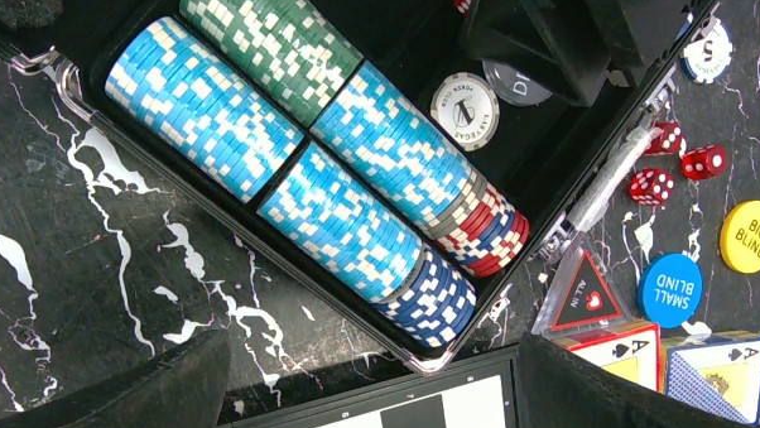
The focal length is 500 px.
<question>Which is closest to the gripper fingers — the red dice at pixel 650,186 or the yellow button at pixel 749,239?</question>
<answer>Looks like the red dice.</answer>
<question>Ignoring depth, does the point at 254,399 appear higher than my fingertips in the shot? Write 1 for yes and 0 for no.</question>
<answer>0.</answer>
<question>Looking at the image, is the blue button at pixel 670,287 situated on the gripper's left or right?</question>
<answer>Pretty sure it's right.</answer>
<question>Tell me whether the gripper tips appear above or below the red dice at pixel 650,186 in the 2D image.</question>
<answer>The gripper tips appear below the red dice at pixel 650,186 in the 2D image.</answer>
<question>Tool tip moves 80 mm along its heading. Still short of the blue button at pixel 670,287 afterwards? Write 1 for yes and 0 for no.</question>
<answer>1</answer>
